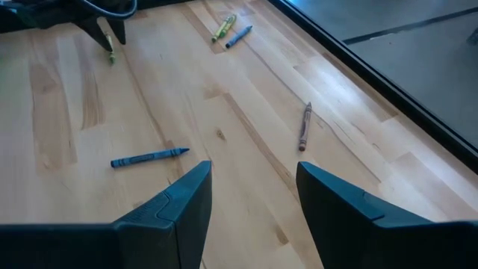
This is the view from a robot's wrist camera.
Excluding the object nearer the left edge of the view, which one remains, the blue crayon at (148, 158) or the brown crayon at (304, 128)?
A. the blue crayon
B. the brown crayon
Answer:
B
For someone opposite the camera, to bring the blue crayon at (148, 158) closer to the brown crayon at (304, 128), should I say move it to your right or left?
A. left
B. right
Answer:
A
